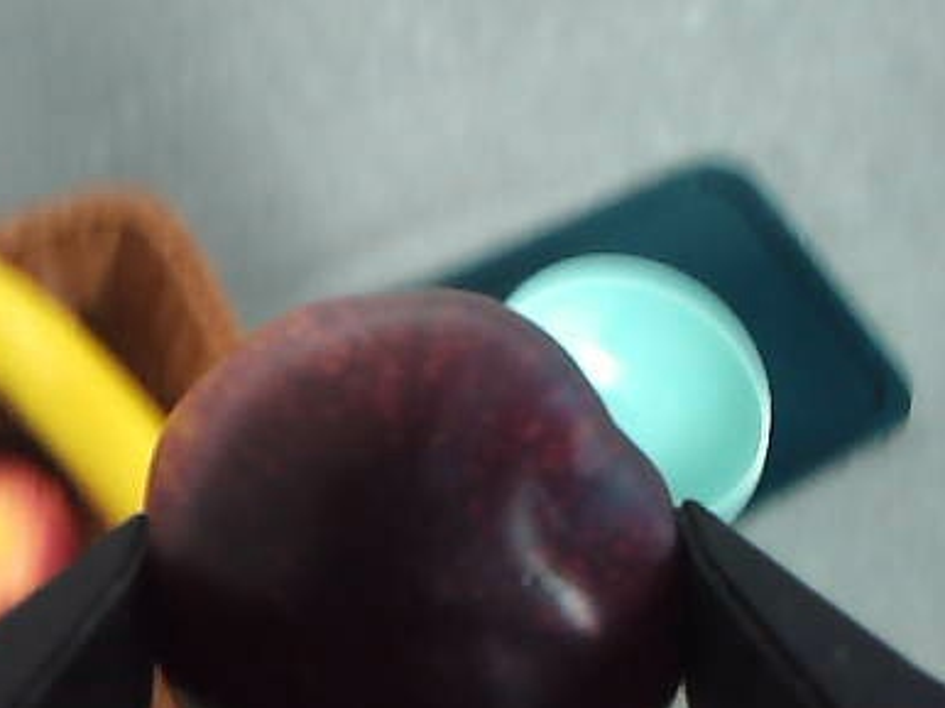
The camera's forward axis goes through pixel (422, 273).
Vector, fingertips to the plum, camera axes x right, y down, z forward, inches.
(-0.1, 0.1, -1.1)
